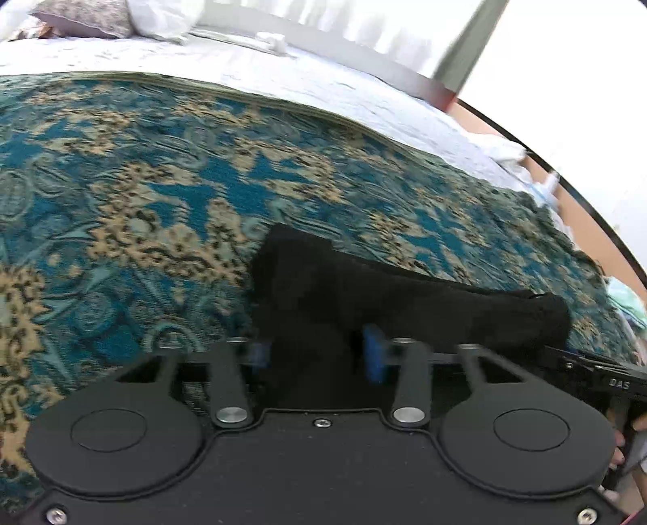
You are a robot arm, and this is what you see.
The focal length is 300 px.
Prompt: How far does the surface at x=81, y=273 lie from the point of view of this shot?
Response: About 13.1 cm

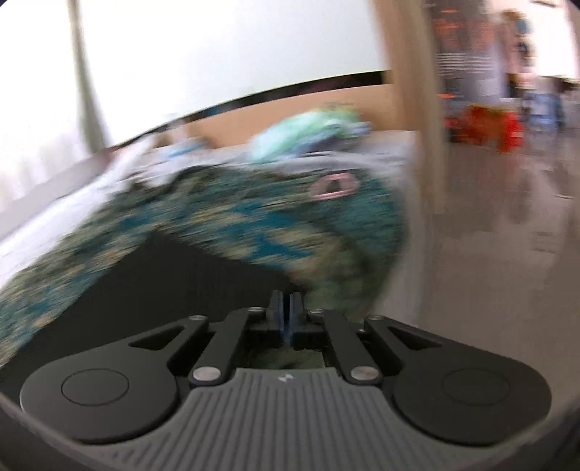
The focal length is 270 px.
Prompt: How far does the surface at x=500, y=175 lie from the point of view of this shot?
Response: About 135.0 cm

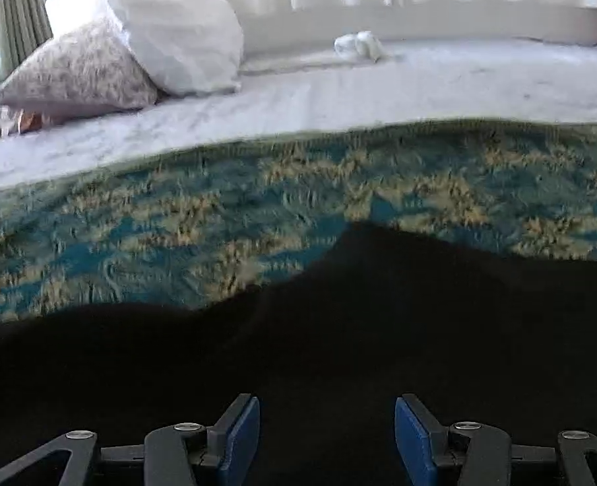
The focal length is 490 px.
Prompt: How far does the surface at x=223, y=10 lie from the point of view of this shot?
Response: About 129.9 cm

